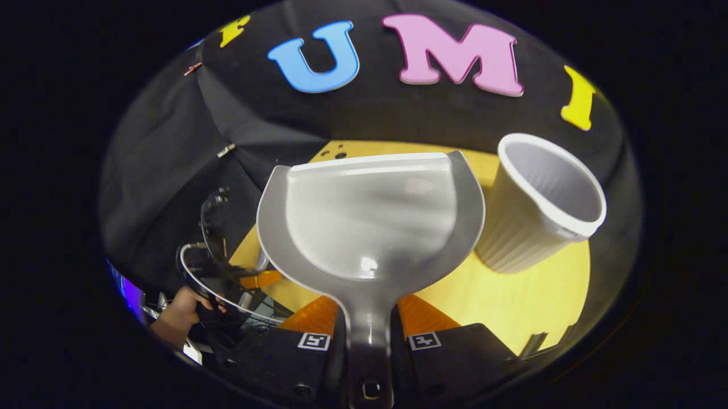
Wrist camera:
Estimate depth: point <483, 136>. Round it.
38 cm
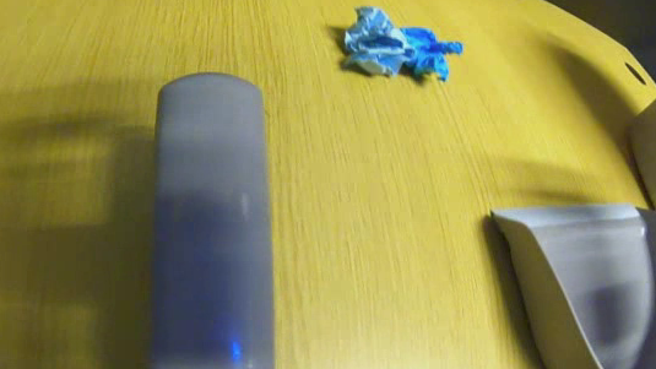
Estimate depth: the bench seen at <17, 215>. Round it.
14 cm
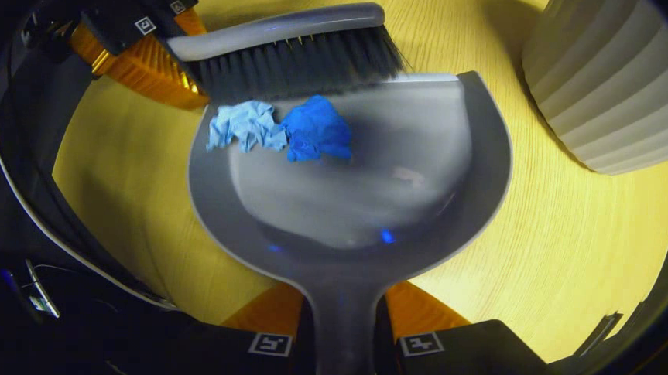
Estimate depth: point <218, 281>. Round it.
17 cm
